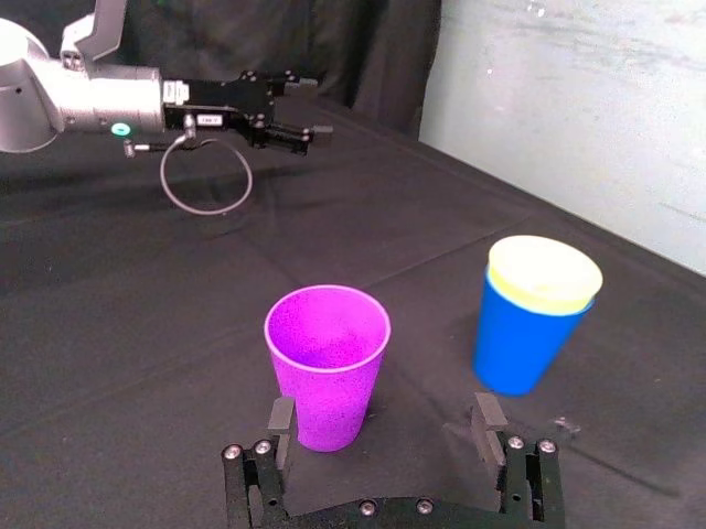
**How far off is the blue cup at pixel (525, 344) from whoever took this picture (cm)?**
It's roughly 25.5 centimetres from the lens.

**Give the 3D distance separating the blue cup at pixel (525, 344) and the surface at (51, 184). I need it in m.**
Straight line: 0.539 metres.

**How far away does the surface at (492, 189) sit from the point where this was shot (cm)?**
56.5 centimetres or so.

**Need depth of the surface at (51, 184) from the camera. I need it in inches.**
Estimated at 19.8 inches.

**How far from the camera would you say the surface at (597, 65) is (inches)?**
Its depth is about 27.2 inches.

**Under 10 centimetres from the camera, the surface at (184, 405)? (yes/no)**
No.

